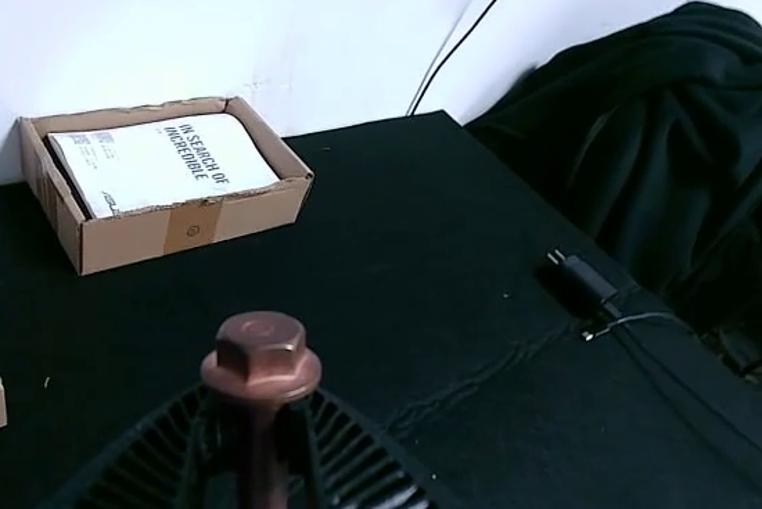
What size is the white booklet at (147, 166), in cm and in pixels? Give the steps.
Real size ≈ 13.5 cm
Edge pixels: (69, 176), (258, 152)
Size in the image = √((258 - 69)² + (176 - 152)²) = 191 px
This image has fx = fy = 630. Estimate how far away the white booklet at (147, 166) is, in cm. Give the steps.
Distance = focal length × real size / size in the image = 630 × 13.5 / 191 = 44.5 cm
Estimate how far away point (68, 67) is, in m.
0.396
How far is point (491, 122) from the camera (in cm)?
69.4
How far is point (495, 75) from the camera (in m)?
0.665
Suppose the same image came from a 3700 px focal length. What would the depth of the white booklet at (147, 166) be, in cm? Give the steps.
Distance = focal length × real size / size in the image = 3700 × 13.5 / 191 = 261.5 cm
